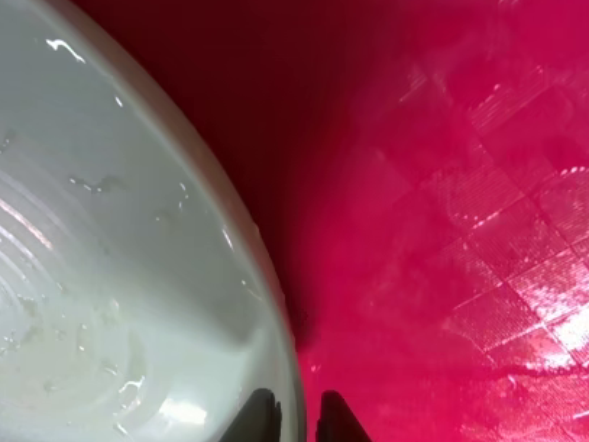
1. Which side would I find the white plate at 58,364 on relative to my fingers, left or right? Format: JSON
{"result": "left"}
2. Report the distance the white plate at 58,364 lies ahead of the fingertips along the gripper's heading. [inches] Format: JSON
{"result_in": 1.0}
